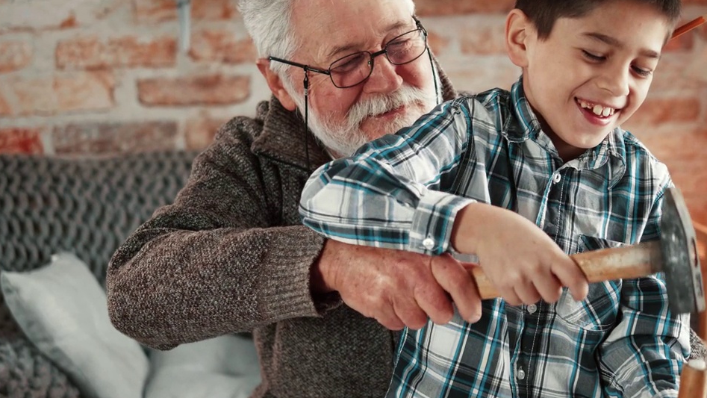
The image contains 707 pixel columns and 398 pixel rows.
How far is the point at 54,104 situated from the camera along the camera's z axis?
2880mm

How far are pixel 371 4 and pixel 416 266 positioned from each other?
0.60m

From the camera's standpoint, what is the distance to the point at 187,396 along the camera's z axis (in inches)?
94.9

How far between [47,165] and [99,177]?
0.14 m

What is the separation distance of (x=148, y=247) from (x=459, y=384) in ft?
1.61

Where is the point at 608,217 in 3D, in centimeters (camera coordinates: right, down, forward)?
(31, 2, 116)

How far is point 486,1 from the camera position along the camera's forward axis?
307 cm

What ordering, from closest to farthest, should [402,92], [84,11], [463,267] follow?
[463,267] < [402,92] < [84,11]

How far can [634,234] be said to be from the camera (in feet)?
3.83

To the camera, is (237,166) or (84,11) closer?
(237,166)

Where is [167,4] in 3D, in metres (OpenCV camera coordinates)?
(-0.56, -0.58, 2.89)

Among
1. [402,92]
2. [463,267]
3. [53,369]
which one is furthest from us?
[53,369]

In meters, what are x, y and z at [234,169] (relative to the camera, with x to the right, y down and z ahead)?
(-0.19, -0.05, 1.51)

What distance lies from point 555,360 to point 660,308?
0.47ft

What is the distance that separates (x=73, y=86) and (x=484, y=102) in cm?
198

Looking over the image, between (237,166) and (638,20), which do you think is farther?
(237,166)

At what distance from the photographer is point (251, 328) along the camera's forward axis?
1.29 m

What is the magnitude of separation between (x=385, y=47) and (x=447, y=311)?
0.60m

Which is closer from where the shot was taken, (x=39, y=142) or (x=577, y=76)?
(x=577, y=76)

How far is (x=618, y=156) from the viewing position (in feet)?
3.86

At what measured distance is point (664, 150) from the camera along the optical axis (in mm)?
3238

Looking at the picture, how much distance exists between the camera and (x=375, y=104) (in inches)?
57.8

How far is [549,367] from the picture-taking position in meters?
1.16
